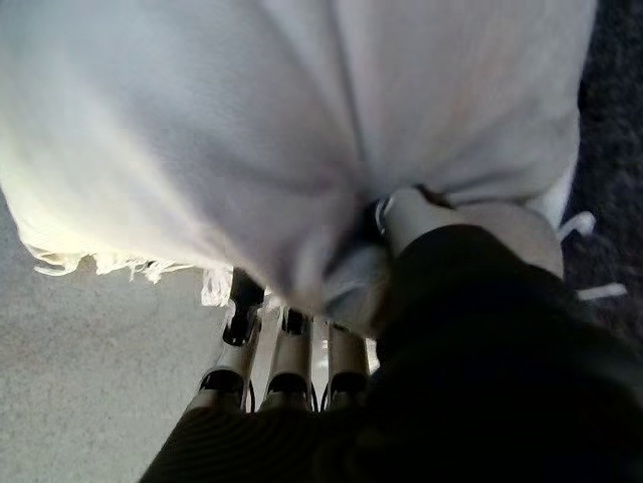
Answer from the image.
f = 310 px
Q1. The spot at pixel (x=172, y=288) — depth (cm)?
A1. approximately 32.8 cm

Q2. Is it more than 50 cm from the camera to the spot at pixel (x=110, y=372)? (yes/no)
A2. no

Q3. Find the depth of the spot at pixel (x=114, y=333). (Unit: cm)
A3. approximately 30.9 cm

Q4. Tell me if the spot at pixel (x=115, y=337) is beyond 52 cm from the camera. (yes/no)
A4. no

